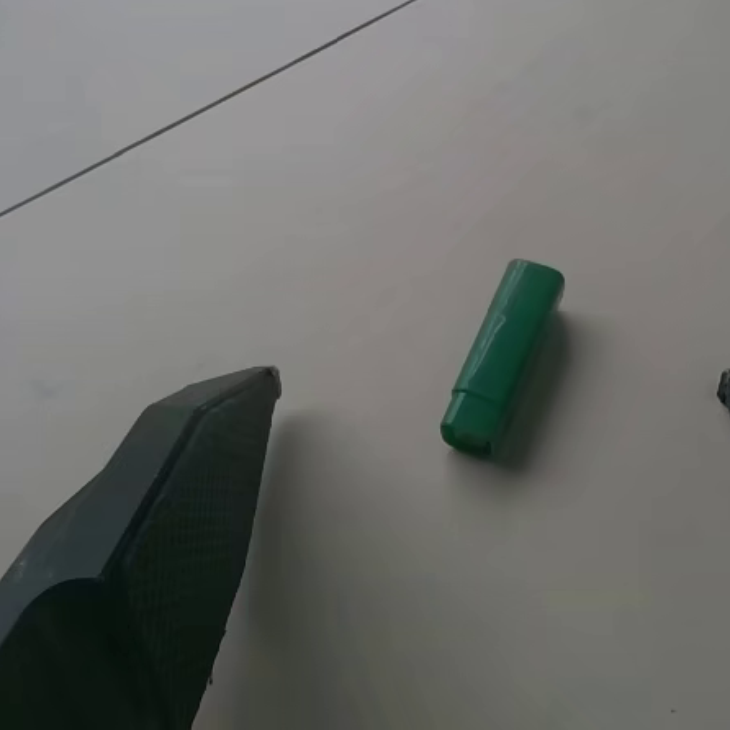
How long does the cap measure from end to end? 1.3 in
